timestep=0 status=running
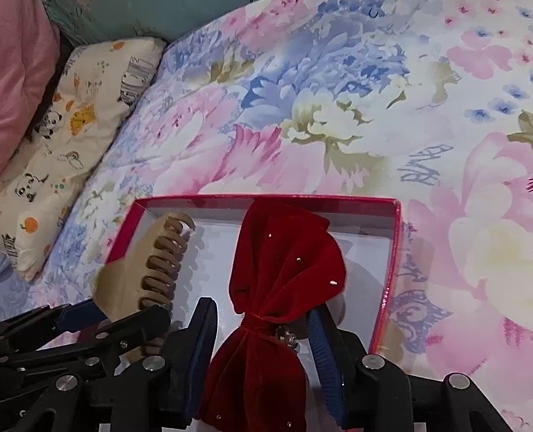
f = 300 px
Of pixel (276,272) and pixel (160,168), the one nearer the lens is pixel (276,272).
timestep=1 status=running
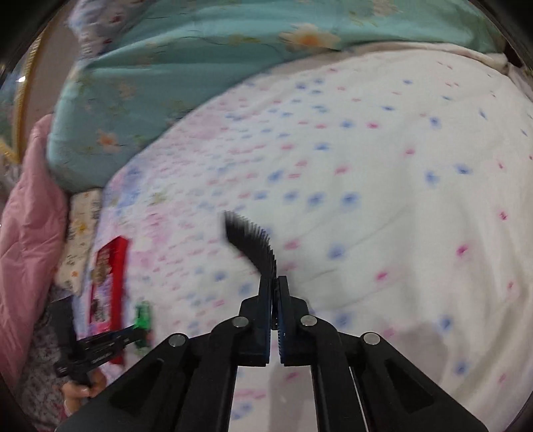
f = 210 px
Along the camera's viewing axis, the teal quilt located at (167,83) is 31.2 centimetres out.
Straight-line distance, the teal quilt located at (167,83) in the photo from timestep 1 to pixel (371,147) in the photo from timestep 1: 41.4 centimetres.
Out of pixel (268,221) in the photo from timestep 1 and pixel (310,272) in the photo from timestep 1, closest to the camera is pixel (310,272) in the photo from timestep 1.
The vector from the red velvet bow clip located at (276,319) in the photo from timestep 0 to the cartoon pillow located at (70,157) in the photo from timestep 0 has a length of 43.5 centimetres.
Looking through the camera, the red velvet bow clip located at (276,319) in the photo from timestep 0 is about 13.0 centimetres away.
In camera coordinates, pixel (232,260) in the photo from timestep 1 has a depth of 21.3 centimetres.
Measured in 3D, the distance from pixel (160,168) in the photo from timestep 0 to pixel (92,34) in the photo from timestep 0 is 42.6 centimetres.
